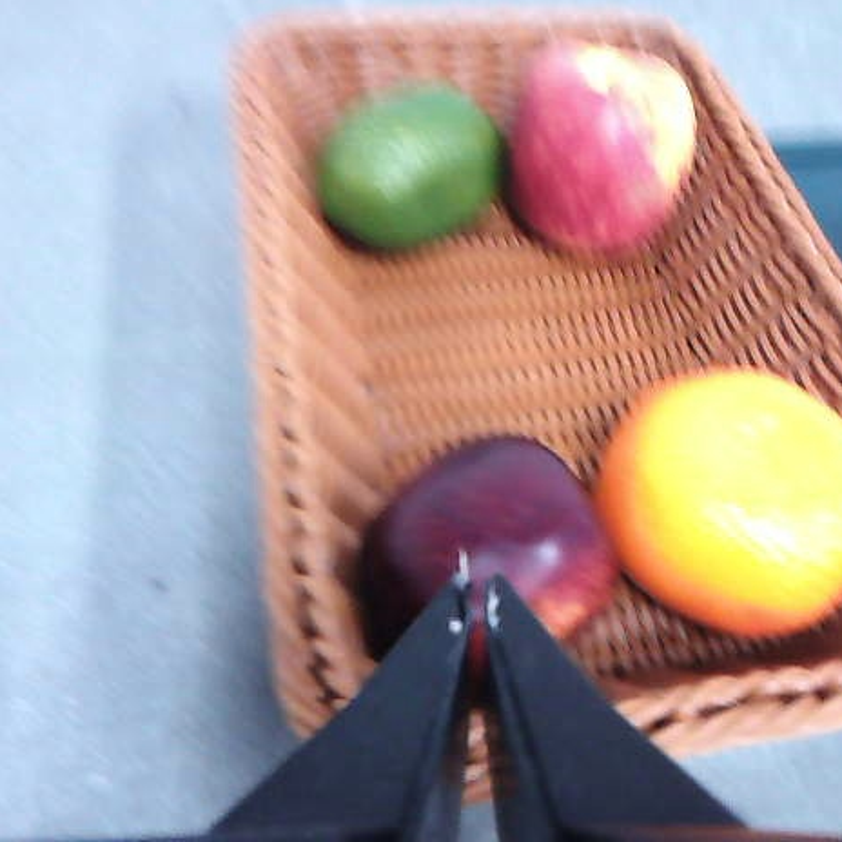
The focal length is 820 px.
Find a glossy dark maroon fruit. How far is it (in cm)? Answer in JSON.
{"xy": [499, 501], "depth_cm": 20.5}
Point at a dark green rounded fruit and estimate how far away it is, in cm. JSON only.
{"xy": [411, 166], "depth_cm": 30.0}
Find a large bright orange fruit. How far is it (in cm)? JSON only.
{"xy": [737, 496], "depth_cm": 21.6}
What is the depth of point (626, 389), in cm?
30.9
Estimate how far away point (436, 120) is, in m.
0.306
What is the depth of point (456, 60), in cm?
35.2
